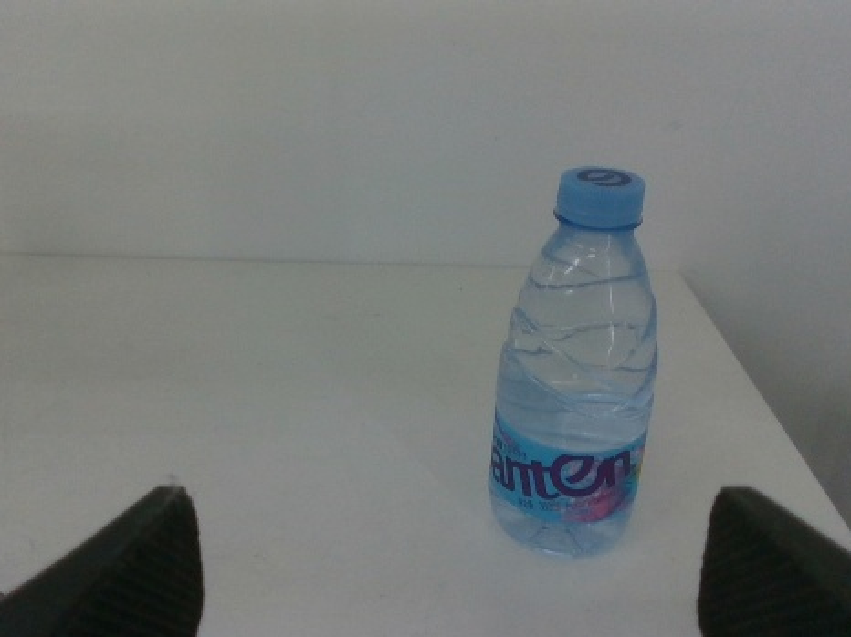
1. To get my fingers lined up with the bottle at (577, 358), which way and how far do I move sideways? Measure in cm. Digits only. Positive means right.
5.9
2. How far away along the pointing direction is the bottle at (577, 358) from the gripper fingertips? Measure in cm. Digits only.
20.1
3. Does the hand's line of travel pass the blue cap at a distance of 3 centimetres or less?
no
